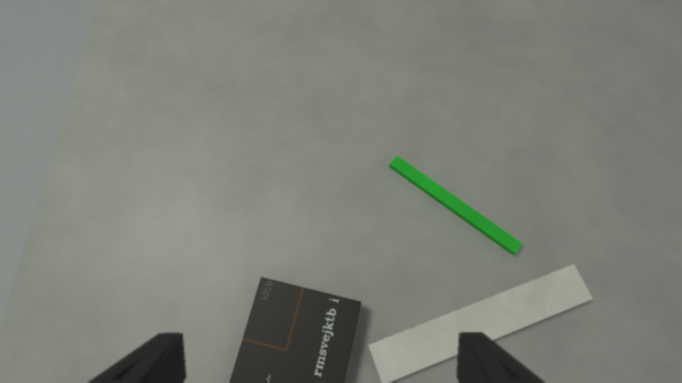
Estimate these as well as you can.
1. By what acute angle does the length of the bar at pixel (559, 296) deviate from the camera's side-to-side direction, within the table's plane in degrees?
20
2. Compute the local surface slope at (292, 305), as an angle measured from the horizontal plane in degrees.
0
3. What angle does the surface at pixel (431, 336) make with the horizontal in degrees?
0
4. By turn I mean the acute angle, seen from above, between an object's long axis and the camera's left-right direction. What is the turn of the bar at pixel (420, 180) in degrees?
38
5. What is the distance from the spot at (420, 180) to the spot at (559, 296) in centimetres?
14.5
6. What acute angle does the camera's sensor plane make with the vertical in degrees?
71
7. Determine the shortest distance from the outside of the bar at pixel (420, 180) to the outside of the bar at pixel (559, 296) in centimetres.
2.4
